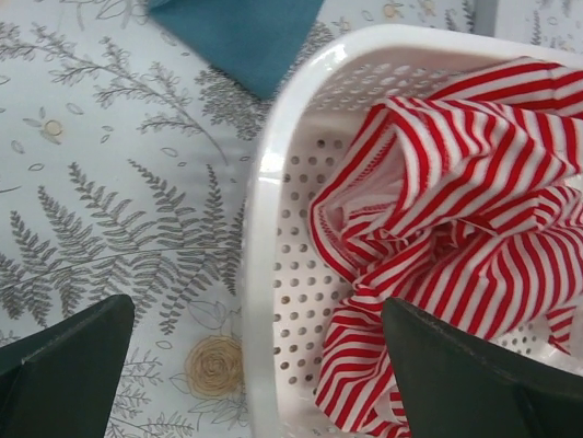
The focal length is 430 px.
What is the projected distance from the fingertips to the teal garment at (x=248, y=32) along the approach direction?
164 mm
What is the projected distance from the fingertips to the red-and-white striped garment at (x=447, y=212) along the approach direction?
72 mm
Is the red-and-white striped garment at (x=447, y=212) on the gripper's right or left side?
right
